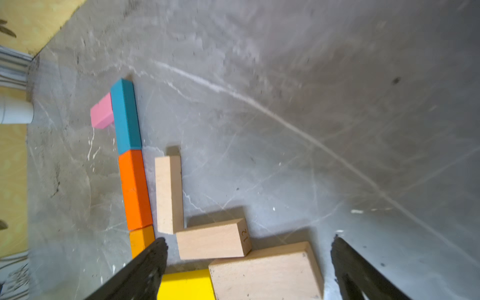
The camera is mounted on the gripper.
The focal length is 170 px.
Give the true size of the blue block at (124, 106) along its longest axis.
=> Maybe 3.6 in.
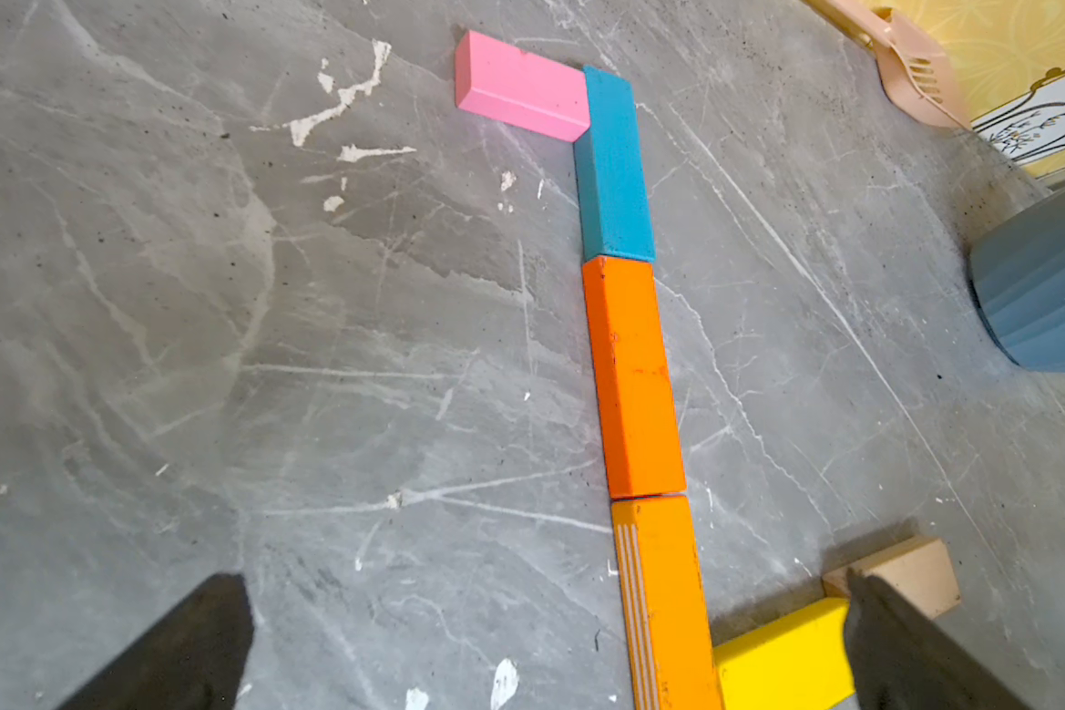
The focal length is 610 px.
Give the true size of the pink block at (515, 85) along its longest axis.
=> Maybe 2.4 in.
